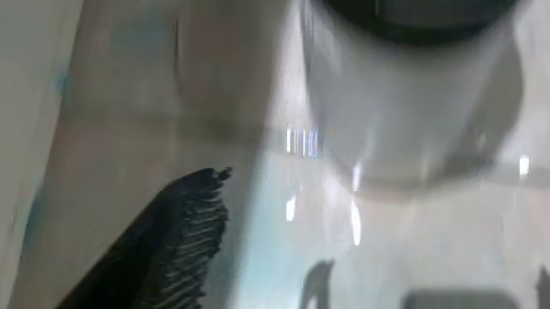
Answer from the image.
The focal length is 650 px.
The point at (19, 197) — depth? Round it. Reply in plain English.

The point at (19, 197) is at a depth of 10 inches.

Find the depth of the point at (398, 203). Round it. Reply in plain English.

From the viewpoint of this photo, the point at (398, 203) is 10 inches away.

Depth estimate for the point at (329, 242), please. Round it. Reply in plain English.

The camera sees the point at (329, 242) at a depth of 10 inches.

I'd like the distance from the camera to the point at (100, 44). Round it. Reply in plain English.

The point at (100, 44) lies at roughly 11 inches from the camera.

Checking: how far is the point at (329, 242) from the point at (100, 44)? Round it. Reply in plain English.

The distance of the point at (329, 242) from the point at (100, 44) is about 5 inches.

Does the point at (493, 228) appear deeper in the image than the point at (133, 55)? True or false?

false

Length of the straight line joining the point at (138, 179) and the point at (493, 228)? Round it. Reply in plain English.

Between the point at (138, 179) and the point at (493, 228), the distance is 5 inches.

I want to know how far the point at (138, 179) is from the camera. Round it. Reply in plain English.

From the viewpoint of this photo, the point at (138, 179) is 10 inches away.

